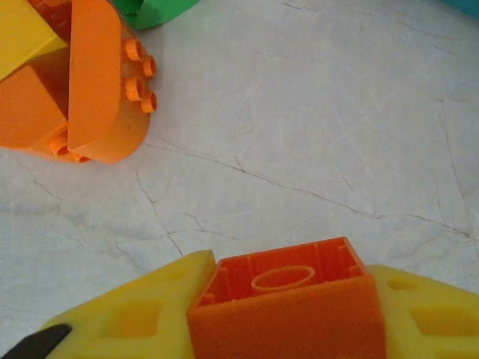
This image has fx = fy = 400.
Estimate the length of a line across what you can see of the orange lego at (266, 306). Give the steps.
Physical span ≈ 3.2 cm
Opposite edges: (191, 306), (379, 306)
Span in the image = 379 - 191 = 188 px
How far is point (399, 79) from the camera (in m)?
0.18
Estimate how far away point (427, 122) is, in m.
0.17
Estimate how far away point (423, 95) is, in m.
0.18
